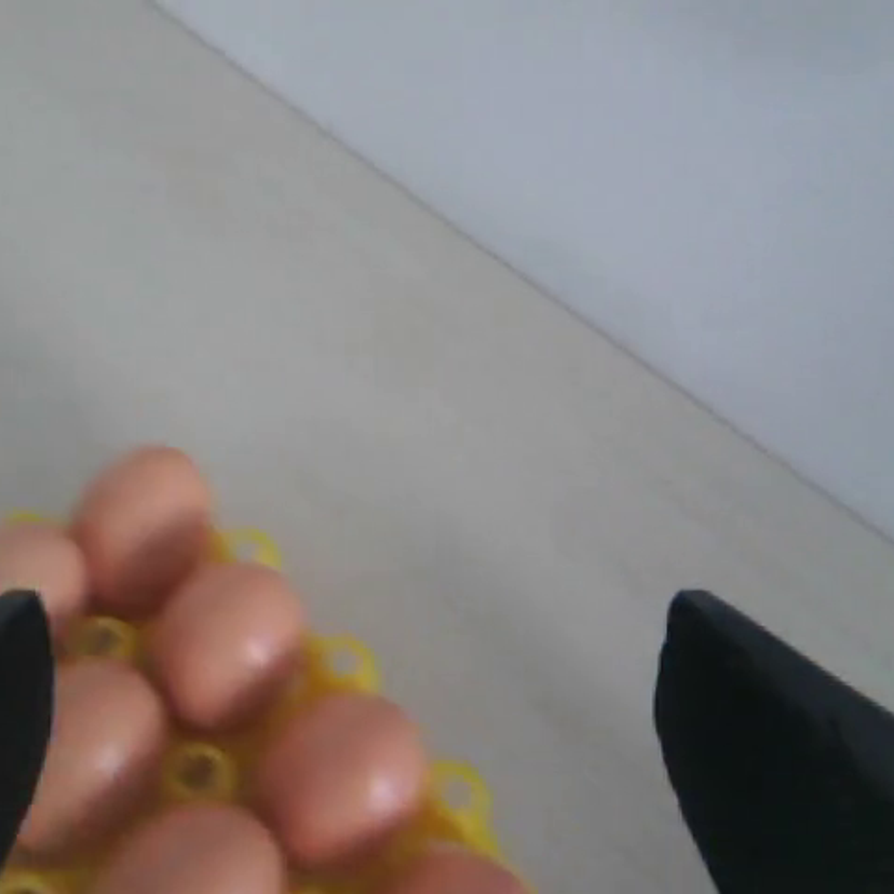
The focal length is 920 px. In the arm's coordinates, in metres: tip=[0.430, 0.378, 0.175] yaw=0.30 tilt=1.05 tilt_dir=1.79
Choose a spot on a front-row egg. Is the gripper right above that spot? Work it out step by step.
Front-row egg: at (36, 557)
Going straight down, the gripper lands at: (287, 874)
Error right in the image ≈ -0.071 m
Error up in the image ≈ 0.073 m
Image right, in the arm's axes = (cos(yaw), sin(yaw)) = (cos(0.30), sin(0.30)) = (0.955, 0.296)
Image up, in the arm's axes = (-sin(yaw), cos(yaw)) = (-0.296, 0.955)
Move = error right × image right + error up × image up = -0.071 × (0.955, 0.296) + 0.073 × (-0.296, 0.955) = (-0.089, 0.049) m
New position = tip + move = (0.430, 0.378) + (-0.089, 0.049) = (0.341, 0.427) m
Distance to move = √((-0.089)² + 0.049²) = 0.102 m
Lined up (within 0.02 m)? 0.102 ≥ 0.02, so no
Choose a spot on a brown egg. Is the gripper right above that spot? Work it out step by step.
Brown egg: at (343, 773)
Going straight down, the gripper lands at: (287, 874)
Error right in the image ≈ 0.011 m
Error up in the image ≈ 0.021 m
Image right, in the arm's axes = (cos(yaw), sin(yaw)) = (cos(0.30), sin(0.30)) = (0.955, 0.296)
Image up, in the arm's axes = (-sin(yaw), cos(yaw)) = (-0.296, 0.955)
Move = error right × image right + error up × image up = 0.011 × (0.955, 0.296) + 0.021 × (-0.296, 0.955) = (0.004, 0.023) m
New position = tip + move = (0.430, 0.378) + (0.004, 0.023) = (0.434, 0.401) m
Distance to move = √(0.004² + 0.023²) = 0.023 m
Lined up (within 0.02 m)? 0.023 ≥ 0.02, so no
